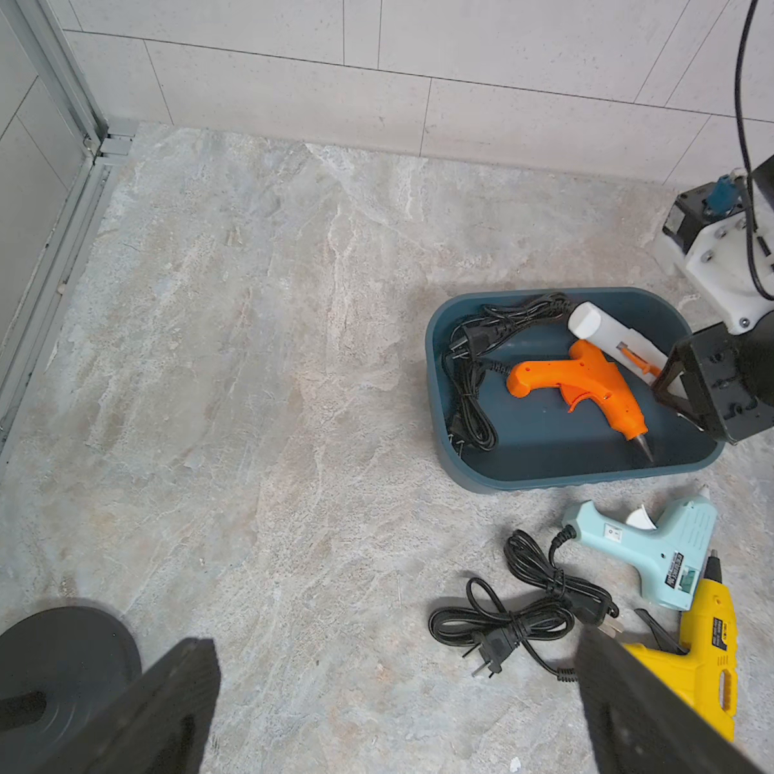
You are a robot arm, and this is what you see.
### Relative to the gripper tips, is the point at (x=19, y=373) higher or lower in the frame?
higher

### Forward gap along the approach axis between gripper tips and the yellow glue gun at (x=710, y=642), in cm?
15.1 cm

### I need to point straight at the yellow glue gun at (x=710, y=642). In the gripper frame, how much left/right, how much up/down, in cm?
right 23.3 cm, down 20.6 cm

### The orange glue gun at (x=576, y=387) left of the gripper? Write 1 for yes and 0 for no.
0

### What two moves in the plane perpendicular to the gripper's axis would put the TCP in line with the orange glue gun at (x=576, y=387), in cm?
right 16.4 cm, down 8.1 cm

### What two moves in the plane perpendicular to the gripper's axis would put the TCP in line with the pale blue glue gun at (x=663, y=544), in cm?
right 21.2 cm, down 16.2 cm

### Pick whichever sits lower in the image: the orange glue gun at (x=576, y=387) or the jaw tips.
the jaw tips

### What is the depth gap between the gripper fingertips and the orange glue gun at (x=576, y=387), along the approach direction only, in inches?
12.0 in

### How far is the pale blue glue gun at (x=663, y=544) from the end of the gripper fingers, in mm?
335 mm

